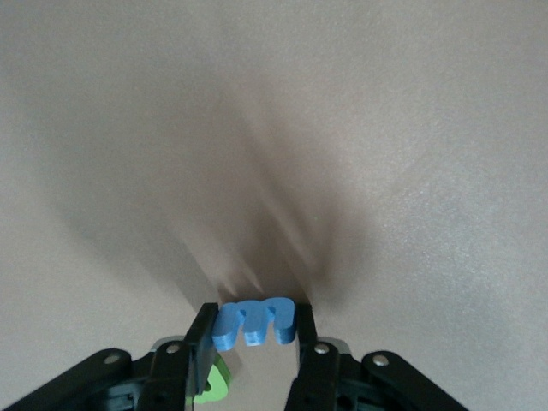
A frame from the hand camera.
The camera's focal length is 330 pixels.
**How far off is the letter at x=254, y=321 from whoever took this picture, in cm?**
14.0

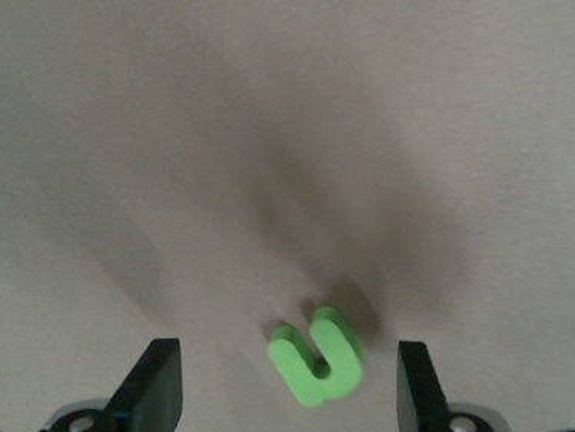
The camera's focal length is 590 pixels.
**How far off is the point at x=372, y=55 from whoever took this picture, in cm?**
14.9

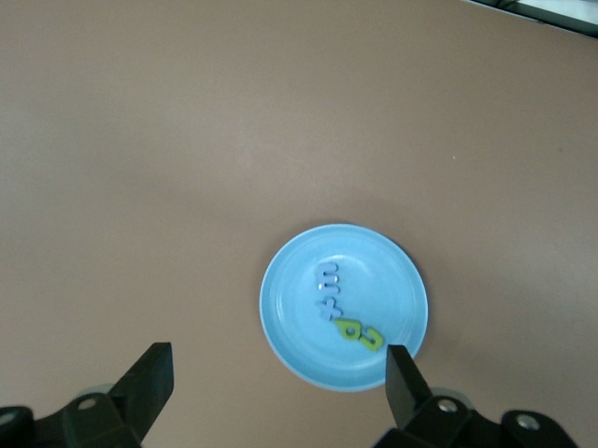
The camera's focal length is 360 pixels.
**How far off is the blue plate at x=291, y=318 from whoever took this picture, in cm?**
45.8

